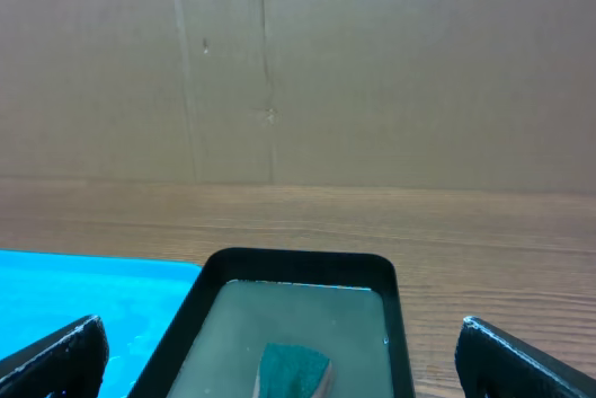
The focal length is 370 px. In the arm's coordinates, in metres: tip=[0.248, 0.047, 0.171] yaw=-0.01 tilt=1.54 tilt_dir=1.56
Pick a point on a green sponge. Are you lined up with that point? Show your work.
Green sponge: at (294, 379)
Spot straight below the gripper: below the picture
Offset right in the picture ≈ 0.002 m
Offset up in the picture ≈ 0.107 m
Picture right, in the arm's axes = (cos(yaw), sin(yaw)) = (cos(-0.01), sin(-0.01)) = (1.000, -0.010)
Picture up, in the arm's axes = (-sin(yaw), cos(yaw)) = (0.010, 1.000)
Move = offset right · picture right + offset up · picture up = 0.002 · (1.000, -0.010) + 0.107 · (0.010, 1.000) = (0.003, 0.107) m
Target = tip + move = (0.248, 0.047) + (0.003, 0.107) = (0.251, 0.154) m
Length of the move = √(0.003² + 0.107²) = 0.107 m
Lined up (within 0.02 m)? 0.107 ≥ 0.02, so no
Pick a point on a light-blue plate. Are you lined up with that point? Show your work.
Light-blue plate: at (3, 297)
Spot straight below the gripper: below the picture
Offset right in the picture ≈ -0.320 m
Offset up in the picture ≈ 0.243 m
Picture right, in the arm's axes = (cos(yaw), sin(yaw)) = (cos(-0.01), sin(-0.01)) = (1.000, -0.010)
Picture up, in the arm's axes = (-sin(yaw), cos(yaw)) = (0.010, 1.000)
Move = offset right · picture right + offset up · picture up = -0.320 · (1.000, -0.010) + 0.243 · (0.010, 1.000) = (-0.318, 0.246) m
Target = tip + move = (0.248, 0.047) + (-0.318, 0.246) = (-0.070, 0.293) m
Length of the move = √((-0.318)² + 0.246²) = 0.402 m
Lined up (within 0.02 m)? 0.402 ≥ 0.02, so no
